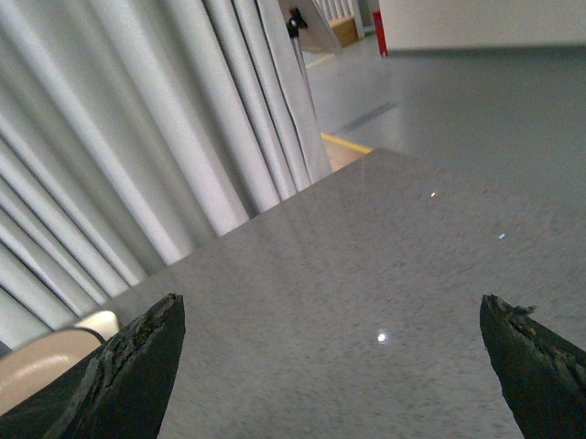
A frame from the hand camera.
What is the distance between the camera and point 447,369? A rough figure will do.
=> Somewhere near 31 cm.
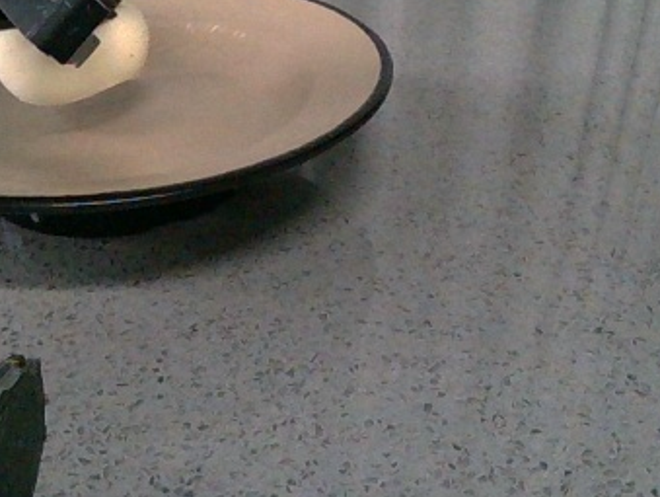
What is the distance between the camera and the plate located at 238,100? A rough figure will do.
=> Somewhere near 34 cm.
